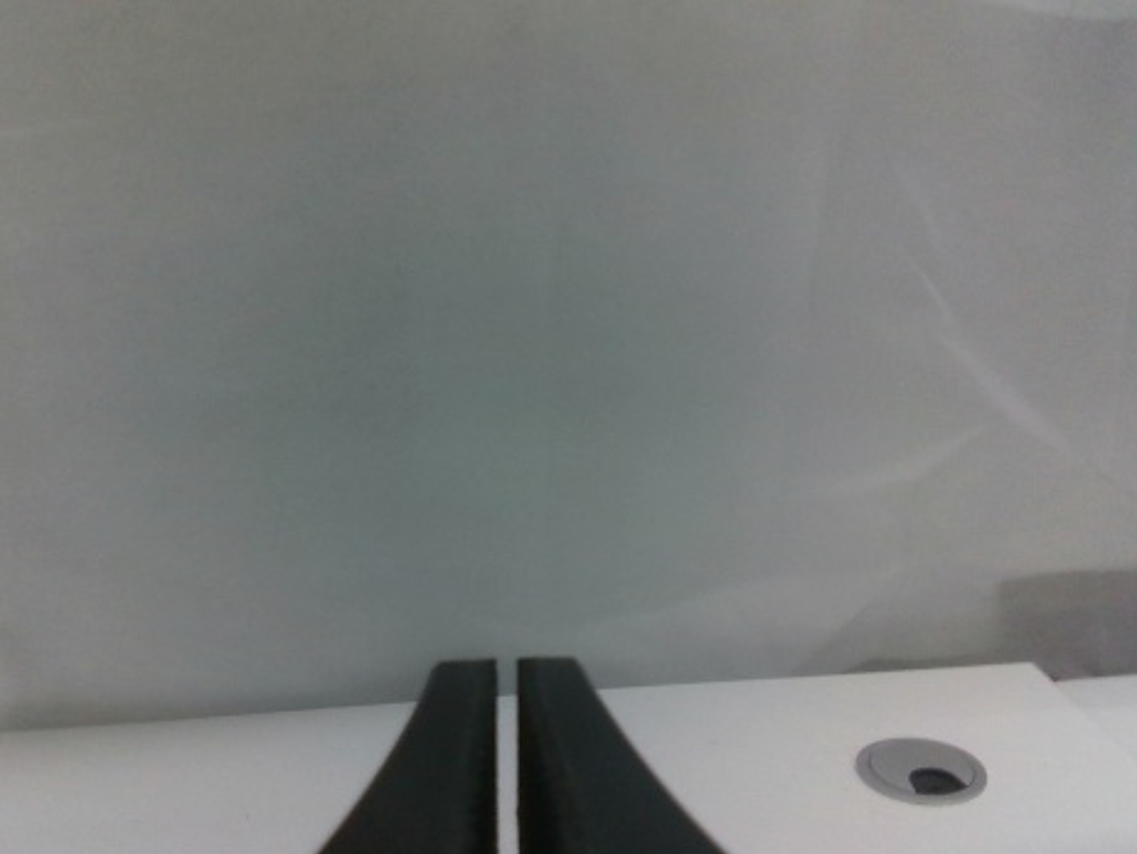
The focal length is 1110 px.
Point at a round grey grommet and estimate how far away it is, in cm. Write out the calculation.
Pixel: (919, 771)
Endpoints: (857, 771), (985, 771)
Size in the image = 985 - 857 = 128 px
Physical size ≈ 5.7 cm
Depth = focal length × physical size / size in the image = 1110 × 5.7 / 128 = 49.4 cm
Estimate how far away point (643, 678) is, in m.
0.628
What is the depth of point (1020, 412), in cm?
61.3
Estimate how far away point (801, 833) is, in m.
0.467
